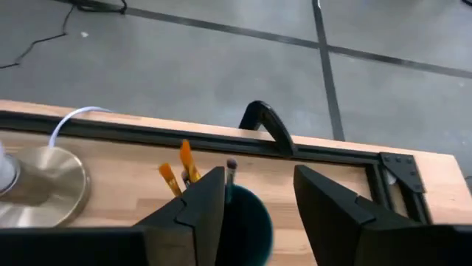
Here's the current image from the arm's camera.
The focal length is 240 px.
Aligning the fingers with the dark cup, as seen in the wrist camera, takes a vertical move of 12 cm down.
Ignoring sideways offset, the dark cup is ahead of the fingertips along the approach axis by 7 cm.
